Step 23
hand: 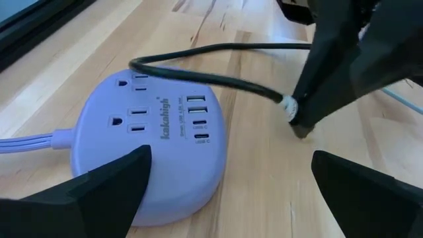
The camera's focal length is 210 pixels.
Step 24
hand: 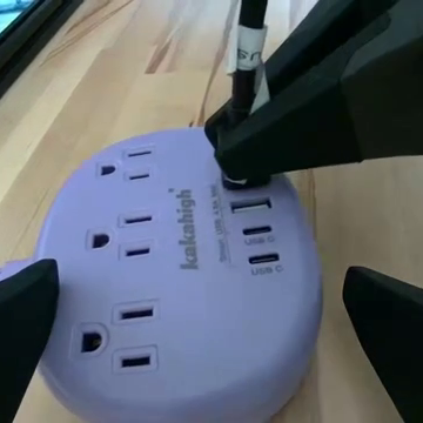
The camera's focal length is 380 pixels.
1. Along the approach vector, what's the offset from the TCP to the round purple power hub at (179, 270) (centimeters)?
0.6 cm in the pointing direction.
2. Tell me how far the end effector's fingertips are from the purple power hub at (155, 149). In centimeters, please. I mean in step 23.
I estimate 4.2 cm.
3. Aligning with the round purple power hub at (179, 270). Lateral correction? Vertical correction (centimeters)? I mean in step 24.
Adjust 0.7 cm left and 0.1 cm up.
